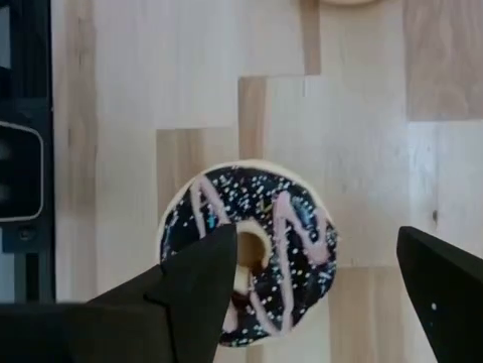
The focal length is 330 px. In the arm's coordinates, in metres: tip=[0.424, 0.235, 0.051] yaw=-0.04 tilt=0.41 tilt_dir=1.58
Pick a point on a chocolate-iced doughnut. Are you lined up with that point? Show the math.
Chocolate-iced doughnut: at (272, 252)
Spot straight below the gripper: (315, 230)
Gap right in the picture: about -0.018 m
Gap up in the picture: about -0.009 m
Picture right, in the arm's axes = (cos(yaw), sin(yaw)) = (cos(-0.04), sin(-0.04)) = (0.999, -0.040)
Picture up, in the arm's axes = (-sin(yaw), cos(yaw)) = (0.040, 0.999)
Move = gap right * picture right + gap up * picture up = -0.018 * (0.999, -0.040) + (-0.009) * (0.040, 0.999) = (-0.018, -0.008) m
New position = tip + move = (0.424, 0.235) + (-0.018, -0.008) = (0.406, 0.227) m
Distance to move = sqrt((-0.018)^2 + (-0.008)^2) = 0.01970 m
Lined up (within 0.02 m)? 0.01970 < 0.02, so yes
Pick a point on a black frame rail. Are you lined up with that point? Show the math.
Black frame rail: at (6, 161)
Spot straight below the gripper: (315, 230)
Gap right in the picture: about -0.131 m
Gap up in the picture: about 0.029 m
Picture right, in the arm's axes = (cos(yaw), sin(yaw)) = (cos(-0.04), sin(-0.04)) = (0.999, -0.040)
Picture up, in the arm's axes = (-sin(yaw), cos(yaw)) = (0.040, 0.999)
Move = gap right * picture right + gap up * picture up = -0.131 * (0.999, -0.040) + 0.029 * (0.040, 0.999) = (-0.130, 0.034) m
New position = tip + move = (0.424, 0.235) + (-0.130, 0.034) = (0.294, 0.269) m
Distance to move = sqrt((-0.130)^2 + 0.034^2) = 0.134 m
Lined up (within 0.02 m)? 0.134 >= 0.02, so no
